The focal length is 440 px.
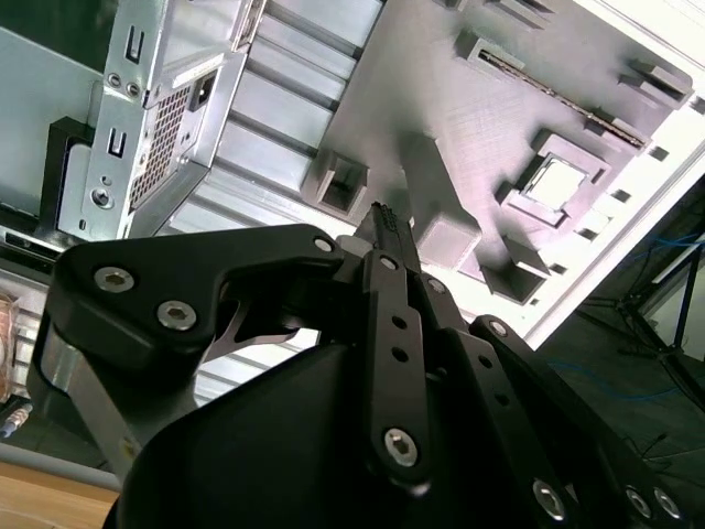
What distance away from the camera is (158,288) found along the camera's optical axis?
7.9cm

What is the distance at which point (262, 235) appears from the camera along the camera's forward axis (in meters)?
0.110

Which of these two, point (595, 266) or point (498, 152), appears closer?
point (498, 152)

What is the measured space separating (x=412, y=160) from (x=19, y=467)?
1065mm

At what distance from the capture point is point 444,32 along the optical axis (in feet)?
0.955

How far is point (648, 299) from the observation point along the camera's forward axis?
4.327ft

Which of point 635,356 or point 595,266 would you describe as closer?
point 595,266

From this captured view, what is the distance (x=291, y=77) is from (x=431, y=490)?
11.98 inches

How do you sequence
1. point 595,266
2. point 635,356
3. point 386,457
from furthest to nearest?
point 635,356 → point 595,266 → point 386,457

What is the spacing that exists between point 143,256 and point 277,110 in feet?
0.877

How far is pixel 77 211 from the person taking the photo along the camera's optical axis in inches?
7.24

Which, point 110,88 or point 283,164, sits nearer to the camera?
point 110,88

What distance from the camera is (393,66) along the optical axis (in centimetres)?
30.4

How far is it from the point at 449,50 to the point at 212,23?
170 mm

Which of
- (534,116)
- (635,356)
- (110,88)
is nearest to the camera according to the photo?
(110,88)

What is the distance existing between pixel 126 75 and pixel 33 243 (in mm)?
105

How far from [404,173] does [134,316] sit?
0.971 ft

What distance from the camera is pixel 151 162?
24.7cm

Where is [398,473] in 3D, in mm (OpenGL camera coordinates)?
(7, -30, -62)

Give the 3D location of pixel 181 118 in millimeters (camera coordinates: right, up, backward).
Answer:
(-104, 87, -265)

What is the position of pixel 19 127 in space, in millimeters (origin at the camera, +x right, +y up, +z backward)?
(-137, 55, -178)

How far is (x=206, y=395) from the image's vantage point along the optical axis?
495mm

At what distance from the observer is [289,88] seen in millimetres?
319
